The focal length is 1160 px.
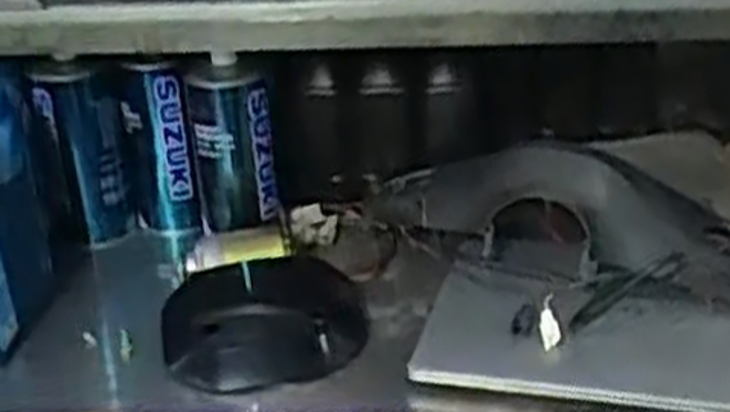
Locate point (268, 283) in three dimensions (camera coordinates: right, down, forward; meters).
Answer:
(-0.090, 0.072, 1.093)

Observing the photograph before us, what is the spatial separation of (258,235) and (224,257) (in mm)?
37

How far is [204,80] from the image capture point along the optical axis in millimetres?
1081

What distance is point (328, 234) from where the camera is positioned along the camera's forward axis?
1186 millimetres

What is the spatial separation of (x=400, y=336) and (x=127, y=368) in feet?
0.77

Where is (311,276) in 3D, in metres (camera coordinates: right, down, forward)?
(-0.051, 0.067, 1.109)

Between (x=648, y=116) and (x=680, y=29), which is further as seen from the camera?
(x=648, y=116)

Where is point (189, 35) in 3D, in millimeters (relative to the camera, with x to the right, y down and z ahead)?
(-156, -151, 1032)

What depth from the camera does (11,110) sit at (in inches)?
42.49

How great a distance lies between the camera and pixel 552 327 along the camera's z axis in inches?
37.85

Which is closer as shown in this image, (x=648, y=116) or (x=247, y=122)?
(x=247, y=122)

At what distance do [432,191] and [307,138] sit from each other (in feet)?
0.47

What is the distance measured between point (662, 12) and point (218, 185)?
18.47 inches

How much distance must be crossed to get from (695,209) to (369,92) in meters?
0.33

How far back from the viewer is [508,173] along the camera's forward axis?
42.41 inches

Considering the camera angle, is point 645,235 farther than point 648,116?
No

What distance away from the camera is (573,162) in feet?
3.47

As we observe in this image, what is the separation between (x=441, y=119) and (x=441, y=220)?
122 mm

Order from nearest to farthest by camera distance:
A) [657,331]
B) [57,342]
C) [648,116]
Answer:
[657,331], [57,342], [648,116]

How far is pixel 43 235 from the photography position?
1.08 metres

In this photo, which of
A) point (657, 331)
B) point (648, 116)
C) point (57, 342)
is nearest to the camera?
point (657, 331)

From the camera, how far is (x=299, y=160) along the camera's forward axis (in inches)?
45.84

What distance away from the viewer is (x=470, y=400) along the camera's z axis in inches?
36.64
